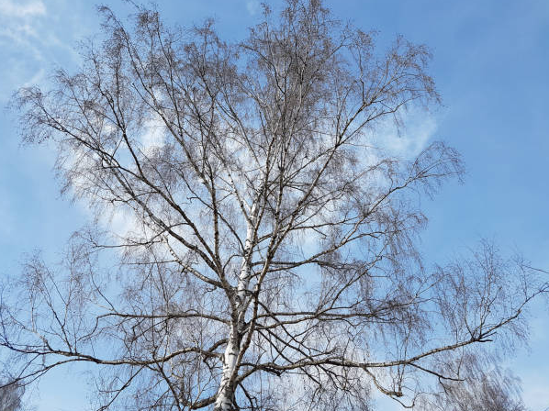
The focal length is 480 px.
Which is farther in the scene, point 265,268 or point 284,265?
point 284,265

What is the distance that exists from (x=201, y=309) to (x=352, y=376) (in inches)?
83.2

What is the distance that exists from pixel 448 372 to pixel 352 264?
1.79 metres

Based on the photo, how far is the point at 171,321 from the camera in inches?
246

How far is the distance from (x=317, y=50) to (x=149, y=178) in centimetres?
315

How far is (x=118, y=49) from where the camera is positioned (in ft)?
21.2

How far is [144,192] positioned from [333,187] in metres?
2.83

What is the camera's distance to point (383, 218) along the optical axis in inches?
262

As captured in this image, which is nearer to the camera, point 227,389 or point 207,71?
point 227,389

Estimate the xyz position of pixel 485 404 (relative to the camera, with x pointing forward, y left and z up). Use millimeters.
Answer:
(14930, -6582, -6209)

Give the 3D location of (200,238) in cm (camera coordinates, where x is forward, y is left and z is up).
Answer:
(550, 85, -37)

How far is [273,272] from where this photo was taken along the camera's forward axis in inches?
273

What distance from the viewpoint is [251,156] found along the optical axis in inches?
338

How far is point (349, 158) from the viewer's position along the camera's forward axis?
7.82 metres

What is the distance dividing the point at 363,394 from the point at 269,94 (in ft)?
15.2

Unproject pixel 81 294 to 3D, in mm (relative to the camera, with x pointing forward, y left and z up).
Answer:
(6270, 2527, -1170)

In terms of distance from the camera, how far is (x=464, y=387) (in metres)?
6.47

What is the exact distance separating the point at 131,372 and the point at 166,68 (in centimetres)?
404

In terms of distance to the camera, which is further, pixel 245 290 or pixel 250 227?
pixel 250 227

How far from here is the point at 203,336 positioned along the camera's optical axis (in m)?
5.92

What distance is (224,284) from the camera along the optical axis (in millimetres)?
5642
